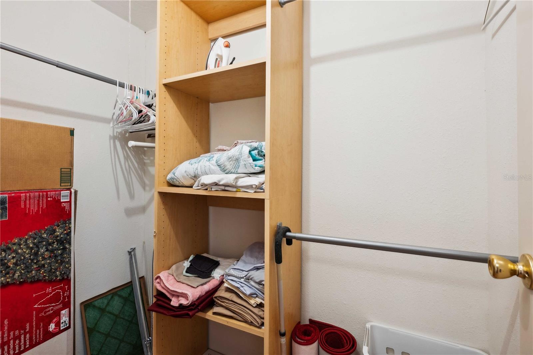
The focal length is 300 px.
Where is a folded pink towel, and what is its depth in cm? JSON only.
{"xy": [182, 289], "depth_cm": 161.0}
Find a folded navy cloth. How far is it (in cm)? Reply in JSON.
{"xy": [202, 266], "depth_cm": 180.2}
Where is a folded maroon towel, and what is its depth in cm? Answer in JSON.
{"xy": [182, 309], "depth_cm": 156.9}
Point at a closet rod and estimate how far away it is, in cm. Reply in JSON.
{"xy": [380, 246], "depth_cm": 130.9}
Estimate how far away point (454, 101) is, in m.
1.513
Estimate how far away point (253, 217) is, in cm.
200.0
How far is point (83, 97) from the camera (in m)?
2.162
